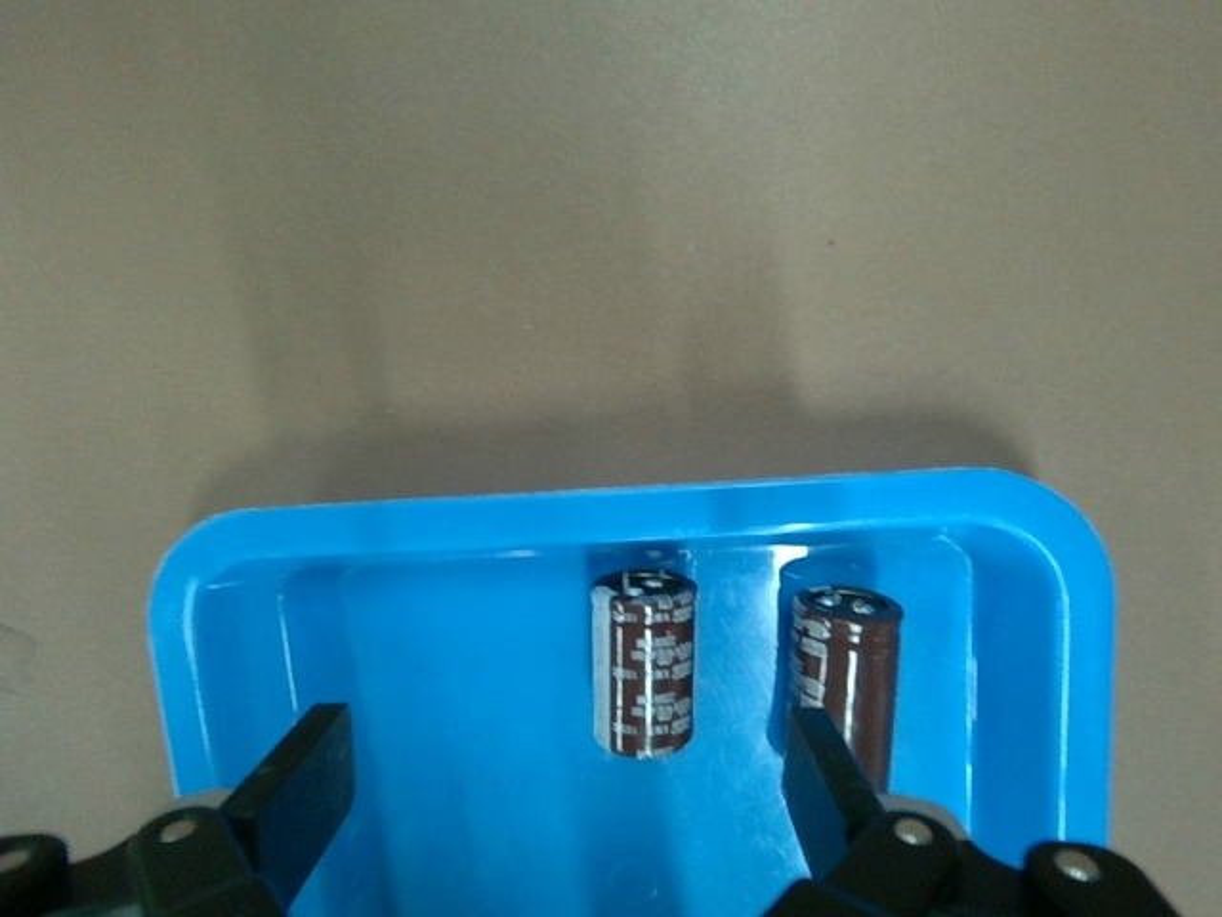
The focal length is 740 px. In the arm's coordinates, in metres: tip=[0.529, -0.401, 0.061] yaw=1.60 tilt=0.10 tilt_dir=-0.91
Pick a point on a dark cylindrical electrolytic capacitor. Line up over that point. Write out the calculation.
Dark cylindrical electrolytic capacitor: pixel (642, 606)
Going straight down, the gripper lands at: (591, 668)
Gap right in the picture ~ 0.015 m
Gap up in the picture ~ 0.020 m
Picture right, in the arm's axes = (cos(yaw), sin(yaw)) = (cos(1.60), sin(1.60)) = (-0.029, 1.000)
Picture up, in the arm's axes = (-sin(yaw), cos(yaw)) = (-1.000, -0.029)
Move = gap right * picture right + gap up * picture up = 0.015 * (-0.029, 1.000) + 0.020 * (-1.000, -0.029) = (-0.020, 0.014) m
New position = tip + move = (0.529, -0.401) + (-0.020, 0.014) = (0.509, -0.387) m
Length of the move = sqrt((-0.020)**2 + 0.014**2) = 0.024 m
Lined up before the move (within 0.02 m)? 0.024 >= 0.02, so no
